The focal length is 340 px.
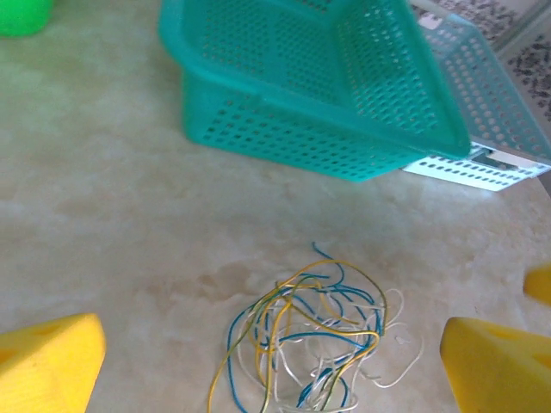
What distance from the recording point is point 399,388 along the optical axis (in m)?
0.266

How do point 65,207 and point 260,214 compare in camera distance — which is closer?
point 65,207

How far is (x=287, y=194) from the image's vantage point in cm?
31.3

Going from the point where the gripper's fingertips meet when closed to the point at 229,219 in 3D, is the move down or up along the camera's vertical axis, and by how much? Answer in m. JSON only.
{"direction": "up", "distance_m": 0.026}

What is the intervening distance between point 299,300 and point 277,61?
28.1 cm

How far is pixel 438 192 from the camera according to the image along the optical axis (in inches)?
16.62

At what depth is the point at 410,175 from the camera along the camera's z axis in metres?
0.412

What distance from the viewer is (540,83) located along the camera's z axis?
65.3cm

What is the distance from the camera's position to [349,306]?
0.927 ft

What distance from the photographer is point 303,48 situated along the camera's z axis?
1.441 feet

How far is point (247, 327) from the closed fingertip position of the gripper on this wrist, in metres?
0.152

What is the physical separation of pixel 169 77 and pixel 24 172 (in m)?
0.155

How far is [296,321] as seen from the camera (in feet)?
0.838

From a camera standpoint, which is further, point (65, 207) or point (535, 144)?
point (535, 144)

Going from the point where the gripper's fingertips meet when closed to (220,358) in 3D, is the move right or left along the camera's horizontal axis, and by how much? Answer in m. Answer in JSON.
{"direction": "left", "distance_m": 0.033}

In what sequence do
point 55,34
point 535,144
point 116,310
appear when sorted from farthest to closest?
point 535,144 → point 55,34 → point 116,310

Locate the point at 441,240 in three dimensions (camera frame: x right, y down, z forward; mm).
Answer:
(193, 35, 379)

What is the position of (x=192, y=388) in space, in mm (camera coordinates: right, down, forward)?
(-47, 109, 205)

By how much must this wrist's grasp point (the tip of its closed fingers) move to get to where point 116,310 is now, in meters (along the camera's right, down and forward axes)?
(-0.095, 0.028, 0.114)

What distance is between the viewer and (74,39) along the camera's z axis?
29.3cm

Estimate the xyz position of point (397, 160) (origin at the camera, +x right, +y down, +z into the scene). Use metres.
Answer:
(0.113, -0.043, 0.300)

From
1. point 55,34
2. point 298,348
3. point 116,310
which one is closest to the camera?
point 116,310

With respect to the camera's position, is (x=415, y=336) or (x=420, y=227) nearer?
(x=415, y=336)

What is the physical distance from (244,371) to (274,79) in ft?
0.982

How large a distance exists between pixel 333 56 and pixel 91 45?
29.8 cm

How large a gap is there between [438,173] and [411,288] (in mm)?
171

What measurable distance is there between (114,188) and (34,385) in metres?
0.194
